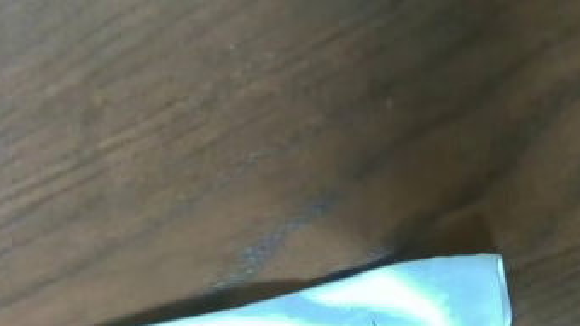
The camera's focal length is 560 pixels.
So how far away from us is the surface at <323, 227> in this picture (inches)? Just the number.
7.0
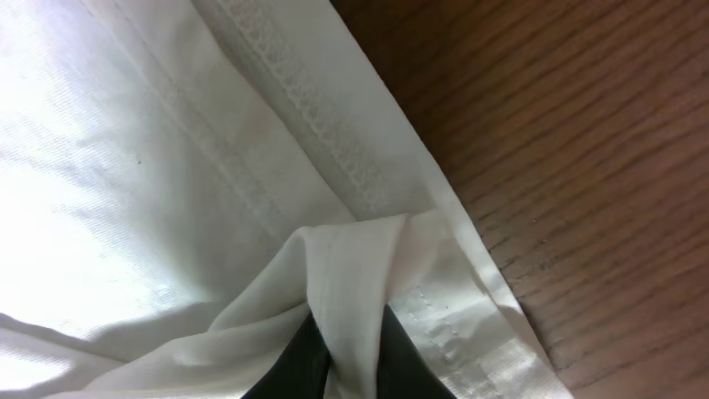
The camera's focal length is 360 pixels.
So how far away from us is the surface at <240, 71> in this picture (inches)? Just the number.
3.1
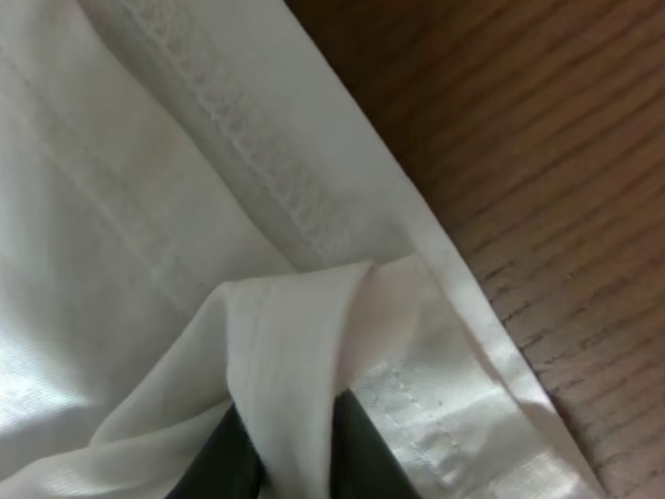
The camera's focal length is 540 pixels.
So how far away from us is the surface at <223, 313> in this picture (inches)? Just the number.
3.5
